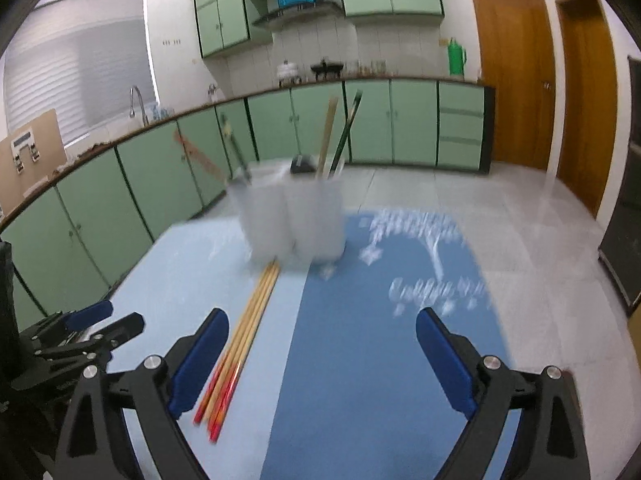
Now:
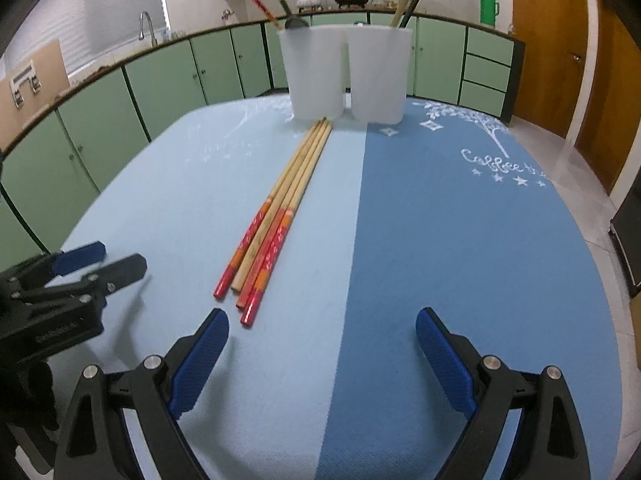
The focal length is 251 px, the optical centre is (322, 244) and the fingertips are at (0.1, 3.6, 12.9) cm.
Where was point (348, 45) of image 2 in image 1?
[286, 199]
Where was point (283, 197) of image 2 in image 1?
[234, 354]
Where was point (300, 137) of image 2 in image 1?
[254, 282]
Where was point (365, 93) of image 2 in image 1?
[306, 237]
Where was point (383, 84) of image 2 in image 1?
[320, 228]
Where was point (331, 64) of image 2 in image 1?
[274, 213]
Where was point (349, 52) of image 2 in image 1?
[287, 205]
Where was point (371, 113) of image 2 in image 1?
[314, 250]
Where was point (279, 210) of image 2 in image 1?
[231, 366]
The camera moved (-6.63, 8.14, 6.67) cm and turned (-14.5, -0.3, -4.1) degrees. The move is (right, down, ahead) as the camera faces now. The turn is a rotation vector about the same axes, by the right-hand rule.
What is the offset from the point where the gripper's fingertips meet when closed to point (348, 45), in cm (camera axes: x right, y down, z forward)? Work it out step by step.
Same point in image 1: (286, 199)
Lens distortion: too large to triangulate
Estimated depth ≈ 20.4 cm
Right of the camera ≈ 2.8 cm
Down from the camera ≈ -21.3 cm
From the fingertips = (right, down, depth) − fingertips = (2.8, -21.3, 20.4) − (0.1, 3.6, 12.9) = (2.7, -24.9, 7.5) cm
Between the fingers? no
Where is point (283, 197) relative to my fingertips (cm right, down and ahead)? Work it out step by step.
Same point in image 1: (234, 354)
Lens distortion: too large to triangulate
Estimated depth ≈ 18.7 cm
Right of the camera = (x − centre x) × depth / focal length = (283 − 322) × 18.7 / 251 = -2.9 cm
Down from the camera = (y − centre y) × depth / focal length = (197 − 244) × 18.7 / 251 = -3.5 cm
From the fingertips = (right, down, depth) − fingertips = (-2.9, -3.5, 18.7) − (0.1, 3.6, 12.9) = (-3.0, -7.1, 5.8) cm
Between the fingers? no
